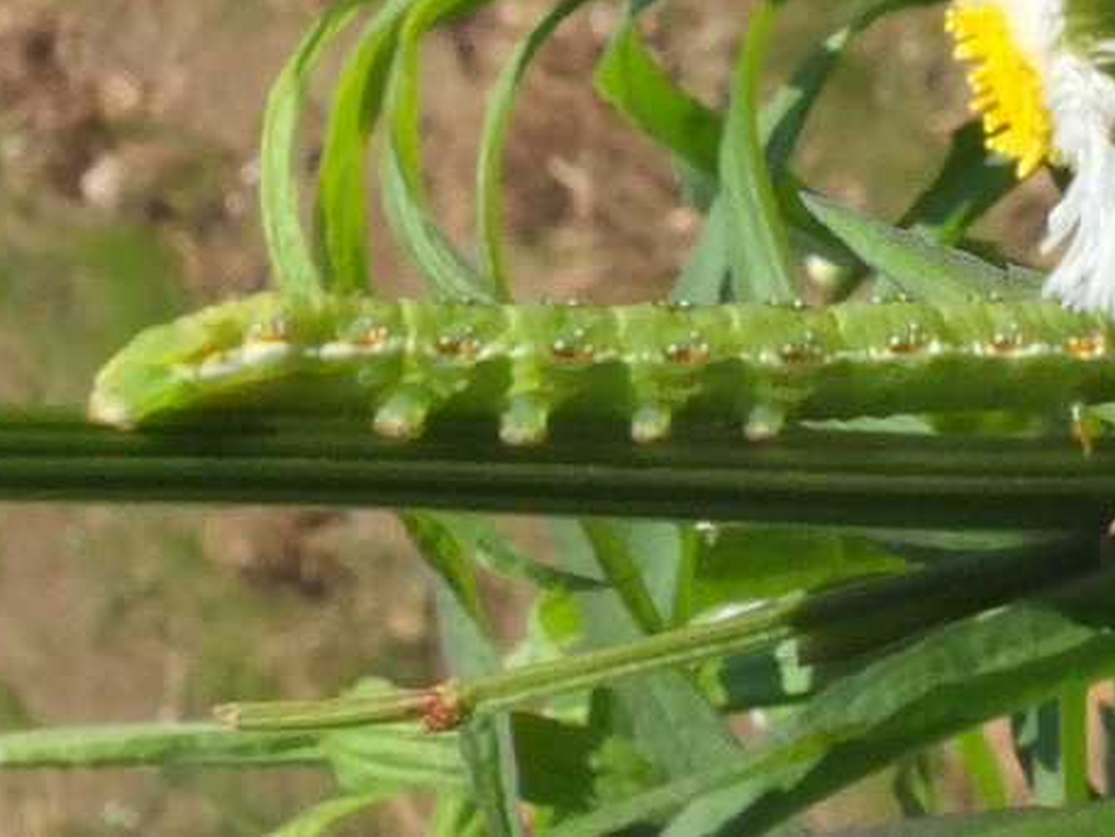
The caterpillar body segment has a depth from the camera of eighty-eight millimetres.
The depth of the yellow flower center seen at column 1001, row 81 is ninety-three millimetres.
